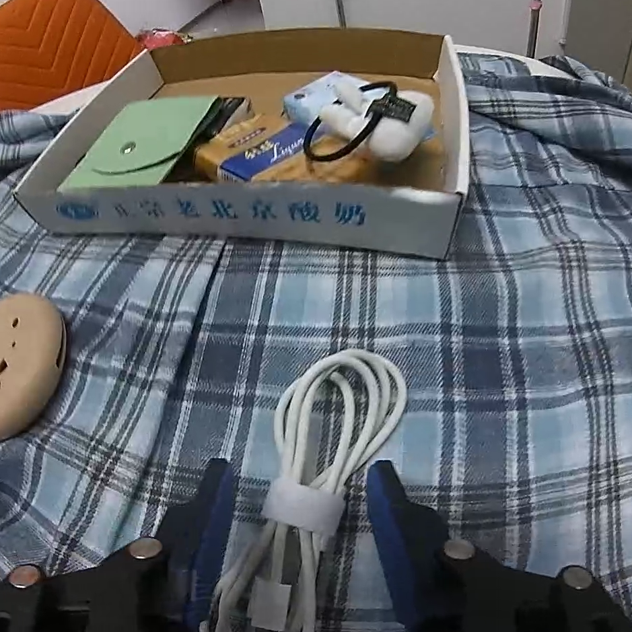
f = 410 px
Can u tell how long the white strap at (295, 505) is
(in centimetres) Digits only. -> 2.3
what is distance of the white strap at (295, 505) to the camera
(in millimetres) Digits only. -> 117
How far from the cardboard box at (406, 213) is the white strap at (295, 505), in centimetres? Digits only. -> 11.4
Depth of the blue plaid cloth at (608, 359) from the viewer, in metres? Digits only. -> 0.138
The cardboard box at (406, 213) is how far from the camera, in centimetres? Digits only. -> 15.0
